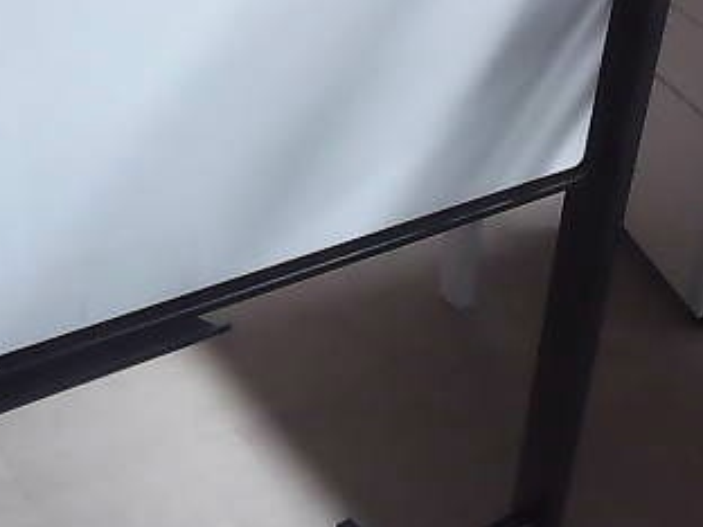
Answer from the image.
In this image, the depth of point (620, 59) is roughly 686 millimetres.
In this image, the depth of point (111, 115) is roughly 473 millimetres.
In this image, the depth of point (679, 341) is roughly 1733 millimetres.
